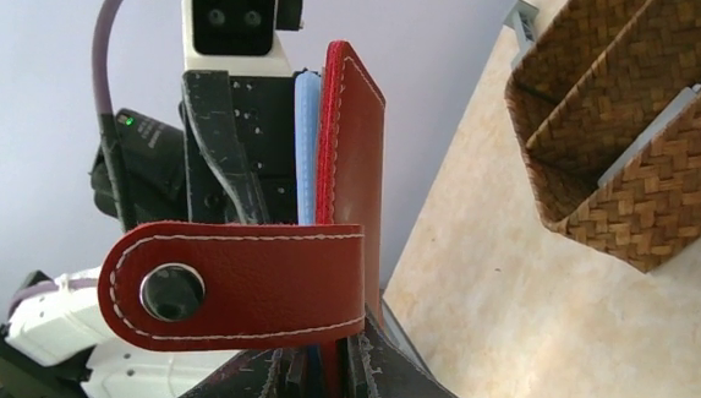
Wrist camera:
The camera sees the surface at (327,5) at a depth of 74.0cm.
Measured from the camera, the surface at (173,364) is 48.8cm away.
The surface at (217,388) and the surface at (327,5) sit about 72.1cm from each other.
